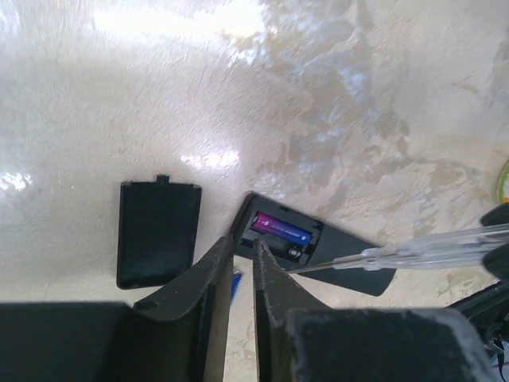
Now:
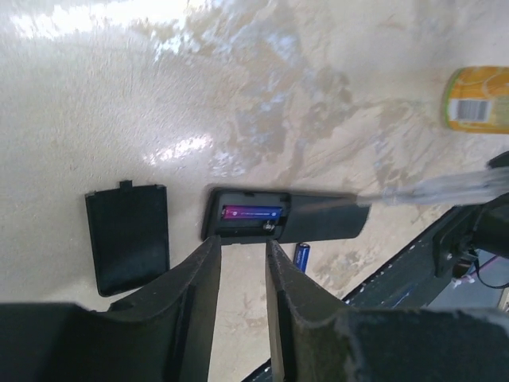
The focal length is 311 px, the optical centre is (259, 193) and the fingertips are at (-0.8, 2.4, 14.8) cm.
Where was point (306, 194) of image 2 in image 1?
[339, 230]
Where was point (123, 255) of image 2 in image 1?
[146, 249]
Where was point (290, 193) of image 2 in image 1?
[323, 223]
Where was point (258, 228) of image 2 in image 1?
[283, 251]
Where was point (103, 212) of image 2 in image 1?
[136, 201]
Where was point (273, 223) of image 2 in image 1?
[299, 249]
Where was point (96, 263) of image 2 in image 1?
[120, 251]
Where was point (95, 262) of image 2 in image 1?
[119, 250]
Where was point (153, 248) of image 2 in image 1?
[178, 248]
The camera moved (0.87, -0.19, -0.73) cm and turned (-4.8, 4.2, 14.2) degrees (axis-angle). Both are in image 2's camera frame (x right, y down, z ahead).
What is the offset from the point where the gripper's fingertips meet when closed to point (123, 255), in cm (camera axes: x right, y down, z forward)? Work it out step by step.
Same point in image 1: (146, 249)
Lens distortion: small, but the parallax is too slight for a reliable depth
Depth by eye ~ 16.1 cm
Right of the camera = (x - centre x) * depth / focal length = (123 - 259) * 16.1 / 311 = -7.0 cm
Down from the camera = (y - centre y) * depth / focal length = (255 - 193) * 16.1 / 311 = 3.2 cm
Offset = (right, down, depth) - fingertips = (-7.0, 3.2, 16.1) - (-0.8, 2.4, 14.8) = (-6.2, 0.8, 1.3) cm
Is that point where the fingertips would close? no
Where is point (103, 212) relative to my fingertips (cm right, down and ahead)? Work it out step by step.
Same point in image 1: (136, 201)
Lens distortion: small, but the parallax is too slight for a reliable depth
Depth by eye ~ 14.9 cm
Right of the camera = (x - centre x) * depth / focal length = (103 - 259) * 14.9 / 311 = -7.5 cm
Down from the camera = (y - centre y) * depth / focal length = (212 - 193) * 14.9 / 311 = 0.9 cm
Offset = (right, down, depth) - fingertips = (-7.5, 0.9, 14.9) - (-0.8, 2.4, 14.8) = (-6.7, -1.5, 0.1) cm
Is that point where the fingertips would close? no
